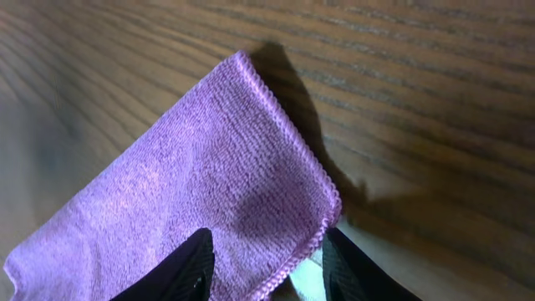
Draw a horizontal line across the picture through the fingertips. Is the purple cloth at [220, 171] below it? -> No.
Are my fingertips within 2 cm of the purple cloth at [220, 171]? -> No.
